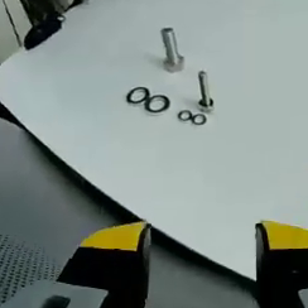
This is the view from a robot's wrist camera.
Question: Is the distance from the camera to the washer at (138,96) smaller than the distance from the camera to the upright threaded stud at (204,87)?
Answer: no

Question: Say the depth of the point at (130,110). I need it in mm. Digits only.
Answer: 368

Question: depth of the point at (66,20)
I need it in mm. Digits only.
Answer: 611

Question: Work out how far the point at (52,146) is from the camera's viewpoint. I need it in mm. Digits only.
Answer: 368

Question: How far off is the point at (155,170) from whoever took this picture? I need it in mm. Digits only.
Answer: 306

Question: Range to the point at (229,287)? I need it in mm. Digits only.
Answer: 215

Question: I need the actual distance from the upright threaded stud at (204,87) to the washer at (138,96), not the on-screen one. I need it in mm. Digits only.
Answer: 107

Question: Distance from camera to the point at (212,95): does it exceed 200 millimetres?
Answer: yes

